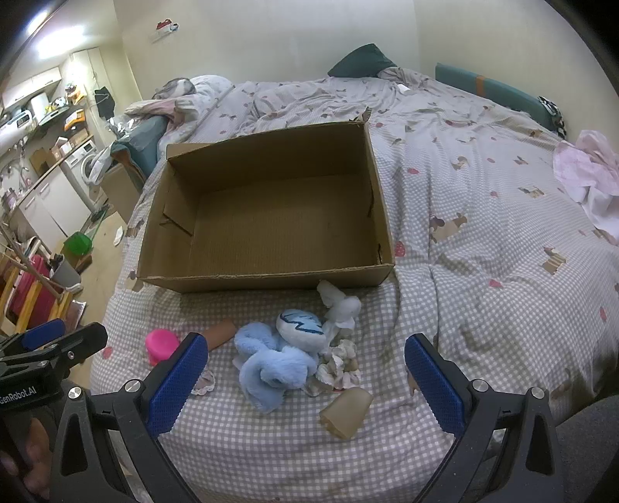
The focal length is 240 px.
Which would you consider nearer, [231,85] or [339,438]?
[339,438]

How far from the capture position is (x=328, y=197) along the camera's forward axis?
0.337 m

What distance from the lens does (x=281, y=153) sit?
298mm

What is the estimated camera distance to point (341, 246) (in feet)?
1.009

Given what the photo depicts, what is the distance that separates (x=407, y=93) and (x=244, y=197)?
1.142m

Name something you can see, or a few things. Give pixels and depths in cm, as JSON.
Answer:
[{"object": "bed cover", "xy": [484, 240], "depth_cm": 27.6}, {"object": "white plush", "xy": [342, 306], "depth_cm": 22.2}, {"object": "brown tube", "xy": [221, 335], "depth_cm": 25.4}, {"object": "translucent beige cup", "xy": [346, 412], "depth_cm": 17.7}, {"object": "empty cardboard box", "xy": [267, 217], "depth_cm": 34.2}, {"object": "light blue plush toy", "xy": [271, 368], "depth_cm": 16.8}]

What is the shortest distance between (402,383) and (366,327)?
0.070 metres

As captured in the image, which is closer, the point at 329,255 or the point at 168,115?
the point at 329,255

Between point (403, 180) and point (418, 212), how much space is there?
6.7 cm

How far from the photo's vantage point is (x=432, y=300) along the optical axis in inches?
9.18

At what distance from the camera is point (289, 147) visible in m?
0.287

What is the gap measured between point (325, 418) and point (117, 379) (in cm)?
28.0

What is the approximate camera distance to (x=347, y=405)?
18.2 cm

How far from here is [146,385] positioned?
0.063 m

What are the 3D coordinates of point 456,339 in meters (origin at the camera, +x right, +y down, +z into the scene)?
(0.155, 0.075, 0.205)

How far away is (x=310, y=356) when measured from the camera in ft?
0.643

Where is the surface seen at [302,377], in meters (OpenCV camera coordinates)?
(-0.004, 0.088, 0.176)
